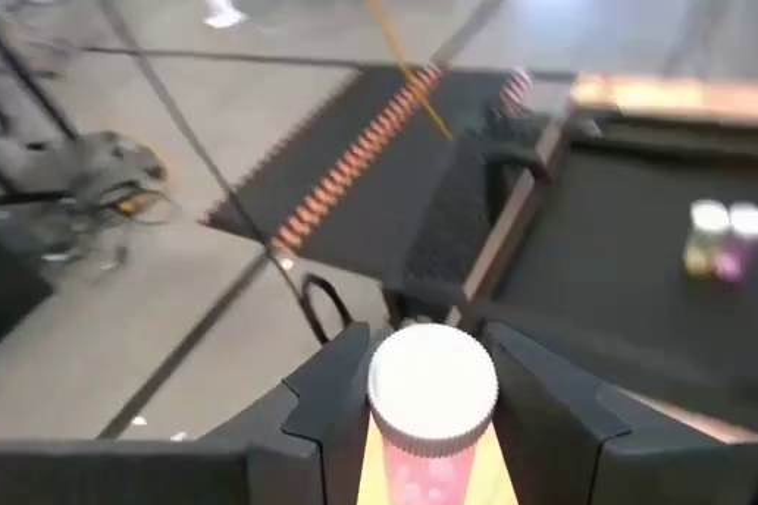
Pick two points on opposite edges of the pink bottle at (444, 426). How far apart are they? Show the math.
Real size: about 2.0 cm
Opposite edges: (379, 426), (486, 426)
Size in pixels = 486 - 379 = 107 px
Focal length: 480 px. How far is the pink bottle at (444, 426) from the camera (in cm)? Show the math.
Depth = focal length * real size / size in pixels = 480 * 2.0 / 107 = 9.0 cm
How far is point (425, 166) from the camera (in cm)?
203.0
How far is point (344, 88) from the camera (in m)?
2.680
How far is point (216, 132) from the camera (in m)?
2.664
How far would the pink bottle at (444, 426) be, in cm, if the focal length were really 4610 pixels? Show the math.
Depth = focal length * real size / size in pixels = 4610 * 2.0 / 107 = 86.2 cm
